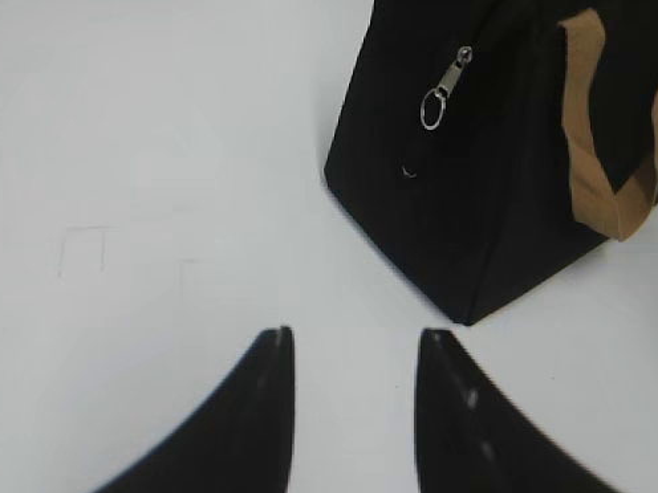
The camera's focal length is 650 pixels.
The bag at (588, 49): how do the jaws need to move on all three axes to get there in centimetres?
10.3 centimetres right; 3.5 centimetres up; 19.0 centimetres forward.

